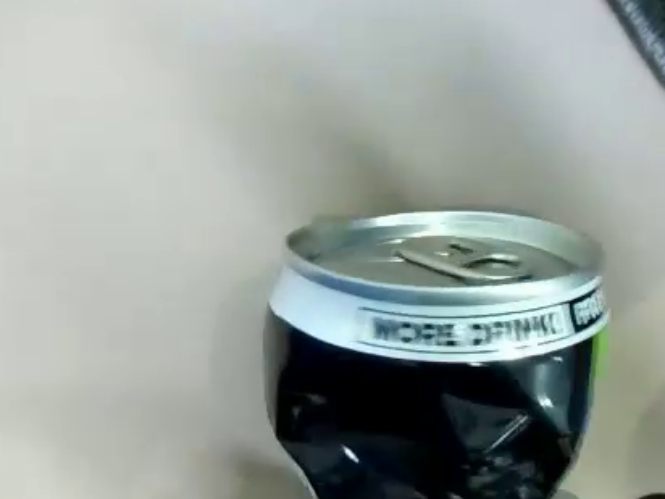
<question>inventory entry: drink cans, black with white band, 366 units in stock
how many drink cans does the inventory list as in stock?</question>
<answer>366 units</answer>
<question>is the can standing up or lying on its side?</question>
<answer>standing upright</answer>
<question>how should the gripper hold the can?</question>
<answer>gently, since the thin metal dents easily</answer>
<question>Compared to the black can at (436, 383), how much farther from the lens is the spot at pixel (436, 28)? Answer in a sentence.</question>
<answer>Subtracting the depth of the black can at (436, 383) from that of the spot at pixel (436, 28) gives 0.039 m.</answer>
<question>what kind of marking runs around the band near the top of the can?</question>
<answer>dark printed lettering on white</answer>
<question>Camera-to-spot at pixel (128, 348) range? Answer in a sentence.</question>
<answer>In camera coordinates, the spot at pixel (128, 348) has a depth of 0.150 m.</answer>
